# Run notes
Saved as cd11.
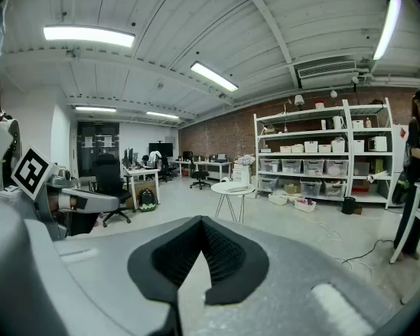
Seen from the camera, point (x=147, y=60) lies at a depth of 1.47 m.
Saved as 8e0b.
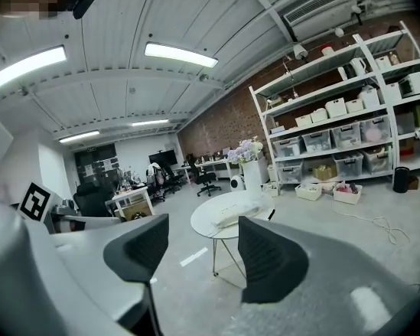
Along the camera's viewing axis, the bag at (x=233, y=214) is 0.52 m out.
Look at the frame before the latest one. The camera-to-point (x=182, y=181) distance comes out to 4.59 m.
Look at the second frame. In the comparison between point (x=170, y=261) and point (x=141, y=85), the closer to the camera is point (x=170, y=261).
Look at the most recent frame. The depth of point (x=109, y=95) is 1.72 m.
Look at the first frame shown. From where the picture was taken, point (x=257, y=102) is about 2.98 m away.
